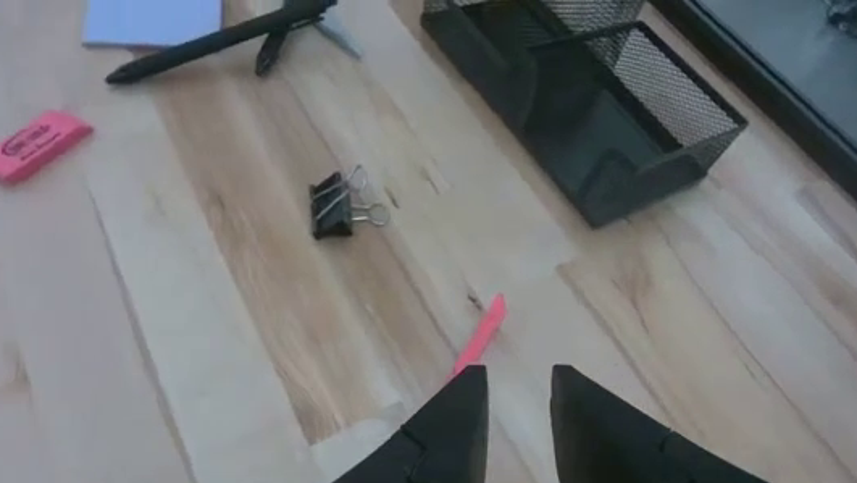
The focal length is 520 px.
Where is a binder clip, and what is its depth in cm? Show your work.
Location: (336, 212)
Endpoints: (336, 173), (353, 230)
Span in the image = sqrt((353 - 336)**2 + (230 - 173)**2) = 59 px
True span ~ 3.2 cm
Distance = focal length * true span / span in the image = 520 * 3.2 / 59 = 28.2 cm
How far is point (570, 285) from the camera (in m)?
0.290
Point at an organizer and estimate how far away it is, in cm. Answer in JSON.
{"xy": [623, 123], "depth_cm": 36.7}
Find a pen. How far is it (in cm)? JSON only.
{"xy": [157, 58], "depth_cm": 29.8}
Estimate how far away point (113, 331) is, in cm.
22.9
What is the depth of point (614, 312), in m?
0.286
